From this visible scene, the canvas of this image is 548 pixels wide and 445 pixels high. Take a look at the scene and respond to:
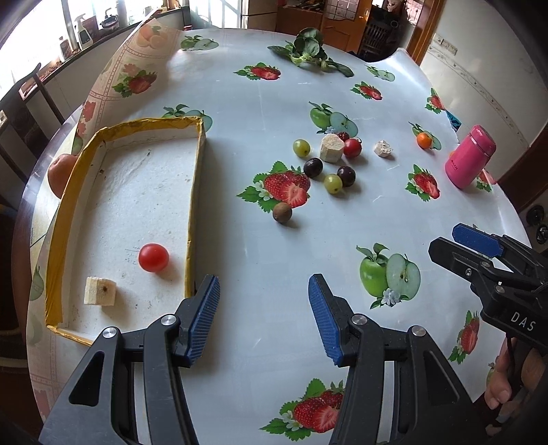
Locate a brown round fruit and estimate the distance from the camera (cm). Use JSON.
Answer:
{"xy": [282, 212], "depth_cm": 22.8}

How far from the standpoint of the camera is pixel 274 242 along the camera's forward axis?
23.2 cm

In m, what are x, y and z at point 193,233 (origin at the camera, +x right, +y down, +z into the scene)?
(-0.069, 0.008, 0.201)

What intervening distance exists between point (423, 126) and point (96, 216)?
2.227 ft

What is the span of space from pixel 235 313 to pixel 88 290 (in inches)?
6.26

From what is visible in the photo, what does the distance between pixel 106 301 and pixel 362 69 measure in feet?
2.394

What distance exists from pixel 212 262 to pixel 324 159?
0.208 m

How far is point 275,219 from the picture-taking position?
0.236m

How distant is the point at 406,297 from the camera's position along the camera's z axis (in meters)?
0.198

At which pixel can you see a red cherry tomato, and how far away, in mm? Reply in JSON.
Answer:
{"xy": [153, 257], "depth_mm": 187}

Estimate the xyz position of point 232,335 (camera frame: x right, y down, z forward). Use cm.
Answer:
(-3.0, 10.8, 18.4)

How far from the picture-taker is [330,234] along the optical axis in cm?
23.9

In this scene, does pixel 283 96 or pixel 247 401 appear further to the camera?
pixel 283 96

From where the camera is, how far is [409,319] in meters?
0.186

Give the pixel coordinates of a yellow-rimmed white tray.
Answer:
(69,192)

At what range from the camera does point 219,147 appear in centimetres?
28.6

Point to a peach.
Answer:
(57, 171)

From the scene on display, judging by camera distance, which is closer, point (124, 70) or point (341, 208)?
point (341, 208)

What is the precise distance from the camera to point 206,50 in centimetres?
34.2

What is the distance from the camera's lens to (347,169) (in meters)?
0.257

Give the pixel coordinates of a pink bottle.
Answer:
[470, 161]

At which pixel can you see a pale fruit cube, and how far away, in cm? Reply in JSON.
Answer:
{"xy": [99, 291], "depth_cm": 15.8}

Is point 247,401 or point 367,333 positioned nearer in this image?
point 367,333
